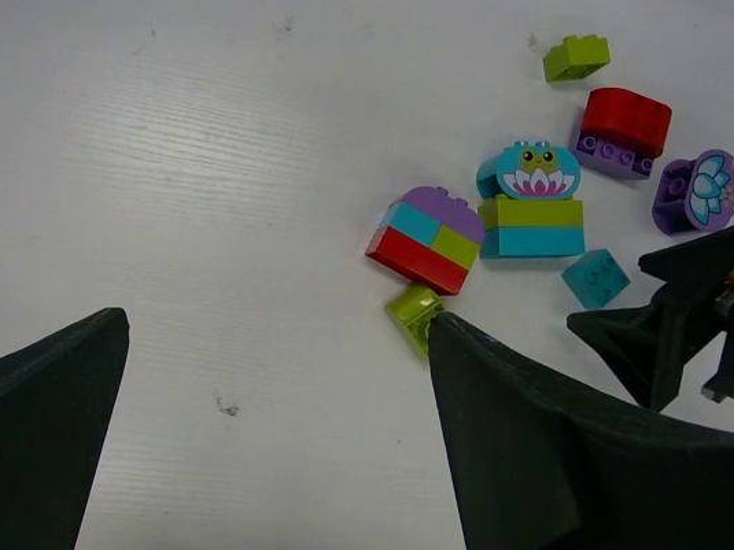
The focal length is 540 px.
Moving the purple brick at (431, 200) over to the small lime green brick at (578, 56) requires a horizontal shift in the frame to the right.
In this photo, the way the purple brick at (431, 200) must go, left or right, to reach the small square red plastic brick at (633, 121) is right.
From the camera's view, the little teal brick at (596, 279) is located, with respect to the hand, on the right.
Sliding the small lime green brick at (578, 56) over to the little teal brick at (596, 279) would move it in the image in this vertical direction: down.
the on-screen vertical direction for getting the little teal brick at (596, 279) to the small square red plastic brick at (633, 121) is up
